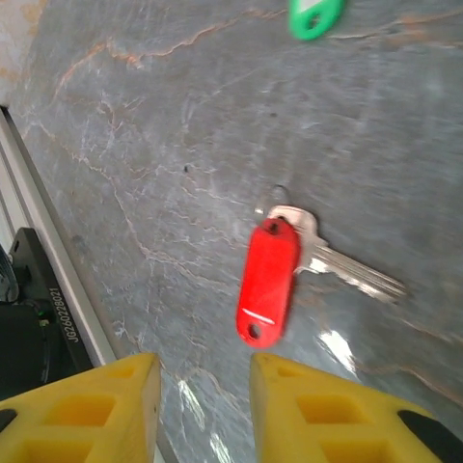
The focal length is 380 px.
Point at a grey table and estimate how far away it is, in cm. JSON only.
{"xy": [432, 145], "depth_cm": 10.9}
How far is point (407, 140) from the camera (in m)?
0.114
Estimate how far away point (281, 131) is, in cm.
14.7
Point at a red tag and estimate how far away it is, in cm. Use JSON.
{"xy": [268, 280], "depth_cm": 14.0}
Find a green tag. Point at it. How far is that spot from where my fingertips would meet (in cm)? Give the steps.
Where the fingertips would meet: pixel (206, 370), depth ≈ 9.3 cm
Green tag: pixel (316, 17), depth ≈ 13.9 cm
Forward = object depth − fingertip depth = 13.9 − 9.3 = 4.6 cm
Right of the fingertips ≈ 4.1 cm
Down from the fingertips ≈ -11.3 cm
Distance = √(forward² + right² + down²) = √(4.6² + 4.1² + (-11.3)²) = 12.9 cm
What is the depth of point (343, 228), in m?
0.126
